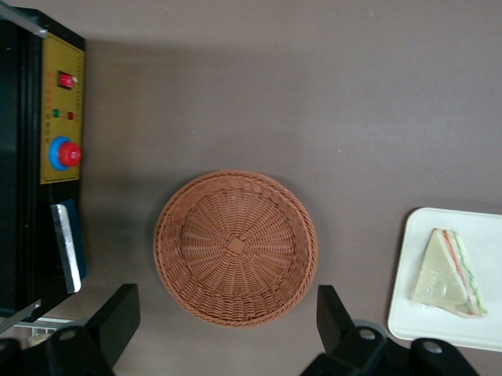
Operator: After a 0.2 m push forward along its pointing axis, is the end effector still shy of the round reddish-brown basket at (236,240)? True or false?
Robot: true
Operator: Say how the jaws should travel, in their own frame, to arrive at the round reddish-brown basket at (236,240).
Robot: left by 0.017 m, then down by 0.107 m, then forward by 0.399 m
